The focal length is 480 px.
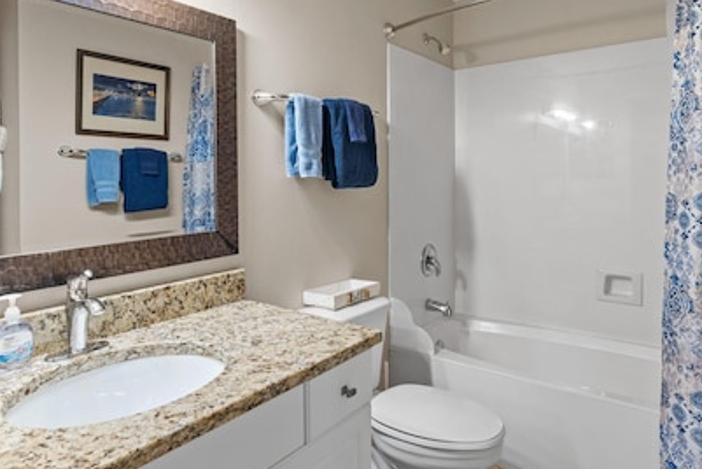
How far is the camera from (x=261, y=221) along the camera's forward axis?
1.73 m

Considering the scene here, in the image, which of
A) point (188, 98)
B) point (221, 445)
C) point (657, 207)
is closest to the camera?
point (221, 445)

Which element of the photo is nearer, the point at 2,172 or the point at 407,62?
the point at 2,172

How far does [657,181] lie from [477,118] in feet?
3.31

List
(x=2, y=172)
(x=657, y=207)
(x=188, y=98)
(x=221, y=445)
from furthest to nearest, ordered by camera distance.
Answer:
(x=657, y=207) > (x=188, y=98) > (x=2, y=172) > (x=221, y=445)

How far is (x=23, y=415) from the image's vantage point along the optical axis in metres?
0.98

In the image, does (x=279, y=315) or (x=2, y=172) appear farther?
(x=279, y=315)

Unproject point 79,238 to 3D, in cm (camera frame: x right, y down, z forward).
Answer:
(-71, 1, 124)

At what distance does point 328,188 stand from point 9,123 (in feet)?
3.81

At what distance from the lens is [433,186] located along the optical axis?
2.78 metres

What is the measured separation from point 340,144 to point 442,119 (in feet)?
4.00

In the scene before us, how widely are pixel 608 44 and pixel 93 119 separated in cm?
248

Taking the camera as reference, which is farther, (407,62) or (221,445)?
(407,62)

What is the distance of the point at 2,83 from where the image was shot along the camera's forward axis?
106 cm

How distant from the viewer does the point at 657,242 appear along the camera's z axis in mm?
2429

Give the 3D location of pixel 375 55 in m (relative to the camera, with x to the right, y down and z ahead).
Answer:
(0.12, -0.88, 2.24)

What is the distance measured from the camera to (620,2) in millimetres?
2399

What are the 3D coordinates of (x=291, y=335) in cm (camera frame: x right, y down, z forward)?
(-16, 25, 129)

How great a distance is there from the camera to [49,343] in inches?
45.2

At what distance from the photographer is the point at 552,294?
2.76m

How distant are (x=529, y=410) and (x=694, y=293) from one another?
0.84 metres

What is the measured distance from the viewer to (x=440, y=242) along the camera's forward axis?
2.86 metres

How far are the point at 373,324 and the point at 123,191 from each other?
1.09 m
